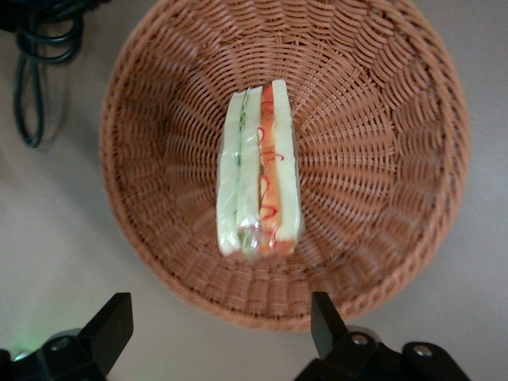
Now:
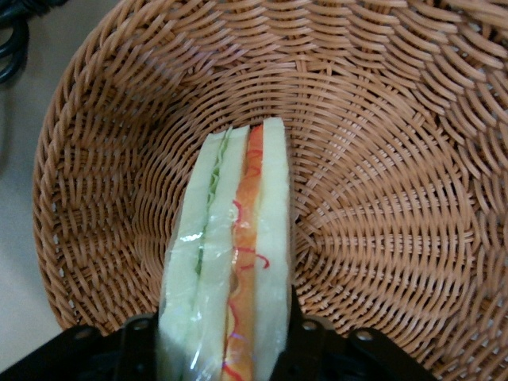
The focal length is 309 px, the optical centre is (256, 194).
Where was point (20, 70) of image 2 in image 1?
[77, 51]
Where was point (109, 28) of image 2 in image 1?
[153, 16]
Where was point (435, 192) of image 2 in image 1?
[368, 121]
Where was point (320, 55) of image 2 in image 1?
[291, 31]
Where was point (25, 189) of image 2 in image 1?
[80, 141]
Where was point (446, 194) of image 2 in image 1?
[375, 122]
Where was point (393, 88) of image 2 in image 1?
[339, 52]
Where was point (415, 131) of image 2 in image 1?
[354, 80]
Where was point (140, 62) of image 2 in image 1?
[171, 39]
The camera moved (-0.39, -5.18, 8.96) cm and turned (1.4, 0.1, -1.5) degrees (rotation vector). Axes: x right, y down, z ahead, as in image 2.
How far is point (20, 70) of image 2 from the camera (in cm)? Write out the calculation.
Same point in image 1: (77, 51)
Lens distortion: small
With the camera's turn undone = (77, 51) rotated by (-1.4, -0.1, 1.5) degrees = (82, 55)
Disparity in x = 82 - 20 = 62 px
Pixels from centre = 82 - 256 = -174 px
Depth = (focal length * move right - pixels from centre * move ahead) / disparity = (309 * (-0.39) - (-174) * 8.96) / 62 = (-120.51 - (-1559.04)) / 62 = 1438.53 / 62 = 23.2 cm
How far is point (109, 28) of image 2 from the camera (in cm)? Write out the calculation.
Same point in image 1: (153, 16)
Lens distortion: small
With the camera's turn undone = (153, 16) rotated by (-1.4, -0.1, 1.5) degrees = (158, 23)
Disparity in x = 158 - 109 = 49 px
Pixels from centre = 158 - 256 = -98 px
Depth = (focal length * move right - pixels from centre * move ahead) / disparity = (309 * (-0.39) - (-98) * 8.96) / 49 = (-120.51 - (-878.08)) / 49 = 757.57 / 49 = 15.5 cm
